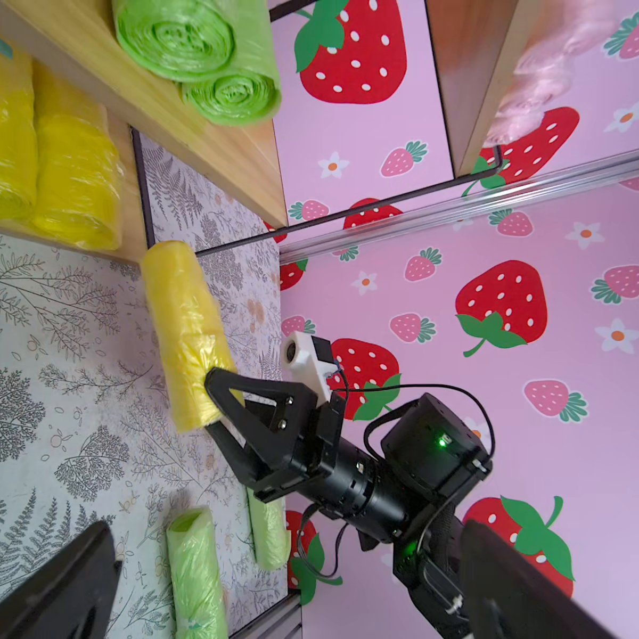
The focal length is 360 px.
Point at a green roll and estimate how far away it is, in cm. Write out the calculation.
Location: (198, 611)
Opposite edges: (171, 577), (219, 572)
Size in the image = sqrt((219 - 171)**2 + (577 - 572)**2) = 48 px
Actual size ~ 4.6 cm
Depth = focal length * actual size / size in the image = 360 * 4.6 / 48 = 34.5 cm
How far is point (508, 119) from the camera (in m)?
0.222
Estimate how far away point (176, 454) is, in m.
0.407
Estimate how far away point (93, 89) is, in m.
0.144
